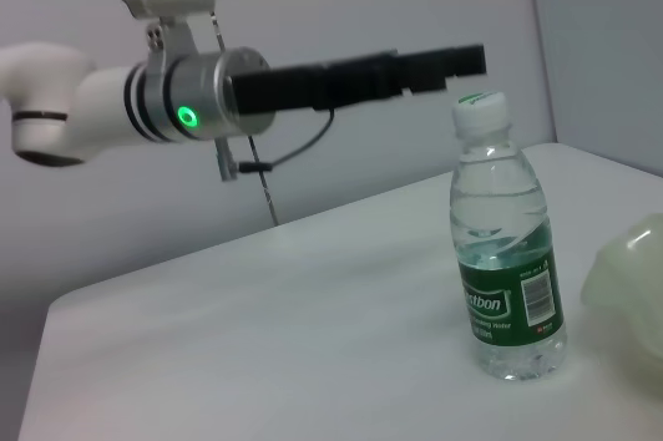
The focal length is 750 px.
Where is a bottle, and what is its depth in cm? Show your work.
Position in the image: (500, 218)
Edge pixels: (478, 95), (526, 379)
Size in pixels = sqrt((526 - 478)**2 + (379 - 95)**2) = 288 px
Real size ~ 18.1 cm
Distance from the camera = focal length * real size / size in pixels = 750 * 18.1 / 288 = 47.1 cm
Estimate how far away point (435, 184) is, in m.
0.87
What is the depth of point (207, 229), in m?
0.85
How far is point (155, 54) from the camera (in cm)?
48.5
